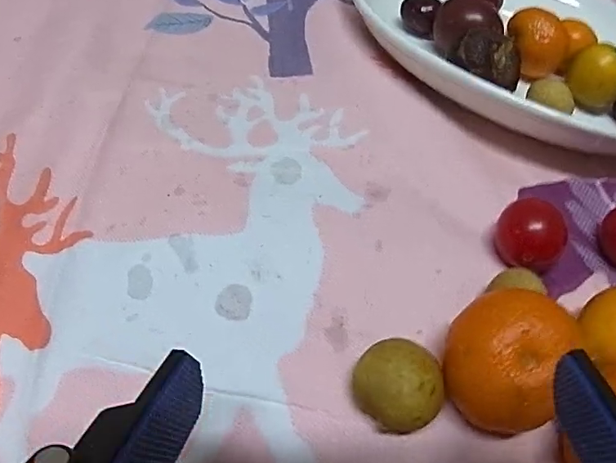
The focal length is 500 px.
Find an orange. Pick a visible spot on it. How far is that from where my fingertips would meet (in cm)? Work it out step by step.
Where the fingertips would meet: pixel (375, 356), depth ≈ 13.1 cm
Orange: pixel (507, 342), depth ≈ 14.1 cm
Ahead = object depth - fingertip depth = 14.1 - 13.1 = 1.0 cm
Right of the fingertips ≈ 3.9 cm
Down from the fingertips ≈ 0.0 cm
Total distance = √(ahead² + right² + down²) = √(1.0² + 3.9² + 0.0²) = 4.0 cm
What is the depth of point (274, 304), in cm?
17.2
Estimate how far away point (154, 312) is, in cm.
15.9
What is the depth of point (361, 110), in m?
0.247
